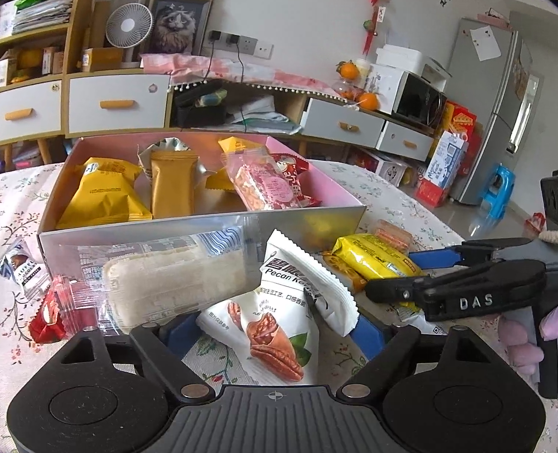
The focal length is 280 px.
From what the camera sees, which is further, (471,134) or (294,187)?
(471,134)

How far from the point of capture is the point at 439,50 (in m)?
1.443

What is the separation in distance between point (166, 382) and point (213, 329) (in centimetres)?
5.8

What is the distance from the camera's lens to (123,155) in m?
0.277

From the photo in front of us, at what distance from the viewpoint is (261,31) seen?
1.048 m

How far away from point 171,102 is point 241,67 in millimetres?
299

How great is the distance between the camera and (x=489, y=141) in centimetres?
145.6

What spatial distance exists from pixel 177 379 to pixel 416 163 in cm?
180.4

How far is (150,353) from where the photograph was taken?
0.072 metres

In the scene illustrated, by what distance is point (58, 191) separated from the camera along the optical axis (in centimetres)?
15.3

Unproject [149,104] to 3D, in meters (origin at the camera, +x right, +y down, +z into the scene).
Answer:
(-0.441, -0.427, 0.807)

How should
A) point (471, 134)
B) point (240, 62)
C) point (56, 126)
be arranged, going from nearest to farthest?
point (56, 126) < point (240, 62) < point (471, 134)

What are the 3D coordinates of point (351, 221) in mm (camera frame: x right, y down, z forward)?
(63, -5, 236)

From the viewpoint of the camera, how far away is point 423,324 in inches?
7.26

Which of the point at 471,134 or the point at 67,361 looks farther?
the point at 471,134

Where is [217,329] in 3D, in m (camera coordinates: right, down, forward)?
(-0.028, 0.046, 0.116)

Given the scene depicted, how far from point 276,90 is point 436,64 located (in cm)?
92.2

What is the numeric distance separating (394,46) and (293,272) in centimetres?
156.4

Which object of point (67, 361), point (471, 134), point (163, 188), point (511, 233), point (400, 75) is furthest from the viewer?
point (511, 233)

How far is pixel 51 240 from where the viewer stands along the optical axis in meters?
0.114

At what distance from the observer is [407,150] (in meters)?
1.421

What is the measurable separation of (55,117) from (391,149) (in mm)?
1548

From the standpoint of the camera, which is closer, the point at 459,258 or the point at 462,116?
the point at 459,258
